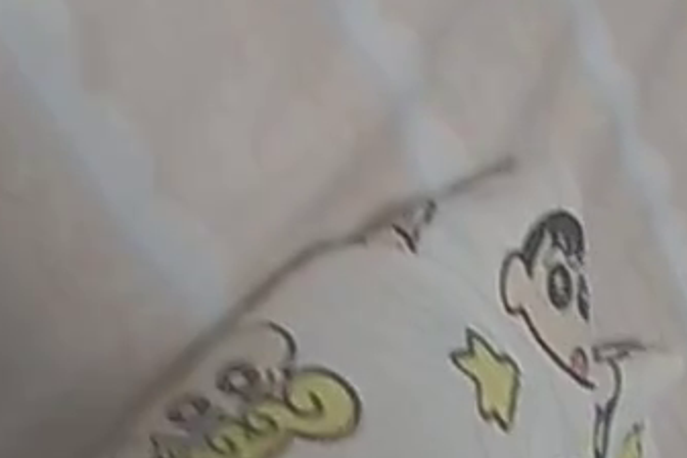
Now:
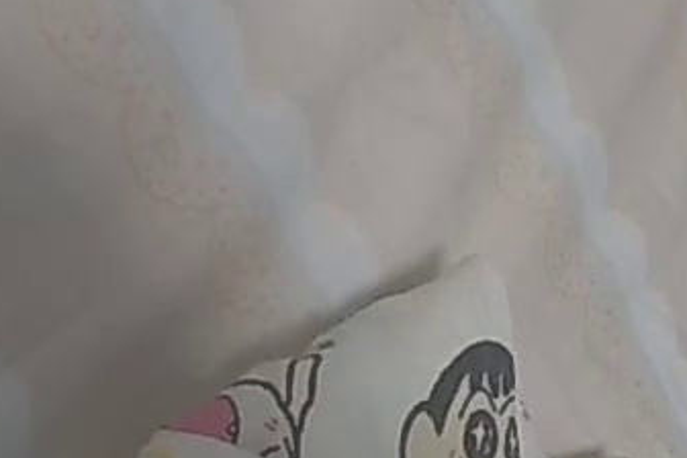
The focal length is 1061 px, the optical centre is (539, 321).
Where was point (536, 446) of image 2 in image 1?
[597, 312]
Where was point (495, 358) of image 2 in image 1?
[569, 225]
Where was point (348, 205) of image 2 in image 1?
[449, 117]
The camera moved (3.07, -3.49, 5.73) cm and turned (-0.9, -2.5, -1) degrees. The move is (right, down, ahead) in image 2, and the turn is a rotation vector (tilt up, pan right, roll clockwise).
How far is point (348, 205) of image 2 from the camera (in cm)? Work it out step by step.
In image 1: (449, 117)
Lens distortion: small
Corrected for the turn = (449, 117) rotated by (0.9, 2.5, 1) degrees = (499, 99)
Shift in x = 499 − 348 = 151 px
Pixels from centre = 499 − 539 = -40 px
Depth = (focal length × move right − pixels from centre × move ahead) ÷ shift = (1061 × 3.07 − (-40) × 5.73) ÷ 151 = (3257.27 − (-229.2)) ÷ 151 = 3486.47 ÷ 151 = 23.1 cm
